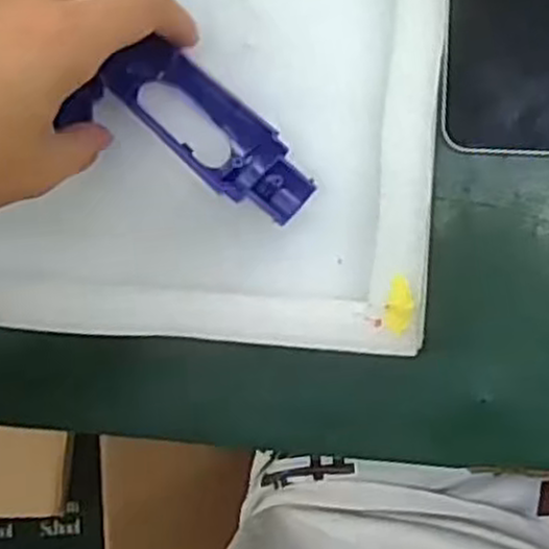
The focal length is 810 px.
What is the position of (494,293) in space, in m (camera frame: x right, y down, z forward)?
(0.101, 0.008, 0.370)

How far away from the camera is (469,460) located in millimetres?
380

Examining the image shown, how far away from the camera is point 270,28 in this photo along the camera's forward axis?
1.200 feet

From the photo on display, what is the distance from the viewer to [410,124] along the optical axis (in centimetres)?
33.0

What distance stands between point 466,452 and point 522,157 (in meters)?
0.14

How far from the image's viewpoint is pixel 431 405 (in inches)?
15.02

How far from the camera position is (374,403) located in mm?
392

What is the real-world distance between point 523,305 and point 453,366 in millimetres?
43

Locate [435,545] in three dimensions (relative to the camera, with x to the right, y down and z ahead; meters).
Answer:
(0.101, 0.165, 0.522)

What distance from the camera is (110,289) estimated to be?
0.38 meters

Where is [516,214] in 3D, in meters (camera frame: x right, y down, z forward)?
(0.112, -0.028, 0.365)

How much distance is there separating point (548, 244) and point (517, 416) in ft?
0.26

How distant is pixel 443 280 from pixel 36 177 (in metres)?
0.19

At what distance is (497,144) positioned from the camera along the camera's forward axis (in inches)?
14.17

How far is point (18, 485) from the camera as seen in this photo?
67.2 cm

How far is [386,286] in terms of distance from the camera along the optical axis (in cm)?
33.6
